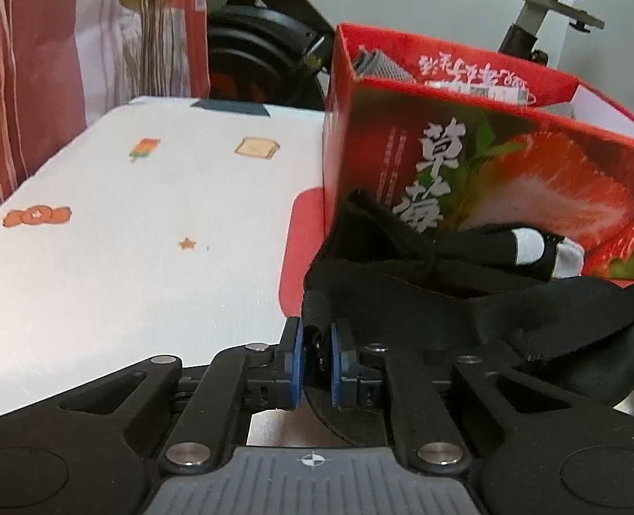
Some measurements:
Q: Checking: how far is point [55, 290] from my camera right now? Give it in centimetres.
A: about 24.3 centimetres
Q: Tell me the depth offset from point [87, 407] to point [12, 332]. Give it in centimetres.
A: about 13.4 centimetres
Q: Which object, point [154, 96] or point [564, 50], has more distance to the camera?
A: point [564, 50]
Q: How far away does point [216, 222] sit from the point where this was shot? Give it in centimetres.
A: about 32.4 centimetres
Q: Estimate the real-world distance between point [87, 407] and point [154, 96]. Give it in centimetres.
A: about 55.9 centimetres
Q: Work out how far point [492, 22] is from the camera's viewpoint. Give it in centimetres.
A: about 98.2 centimetres
